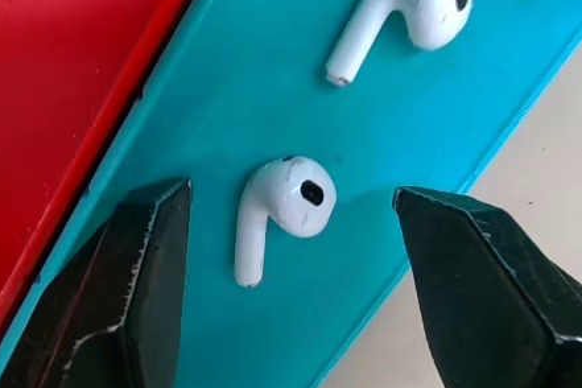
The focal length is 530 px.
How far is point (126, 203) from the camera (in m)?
0.090
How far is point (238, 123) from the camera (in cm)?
10.2
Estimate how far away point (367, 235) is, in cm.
11.4
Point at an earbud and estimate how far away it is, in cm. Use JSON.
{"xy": [283, 206], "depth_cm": 9.8}
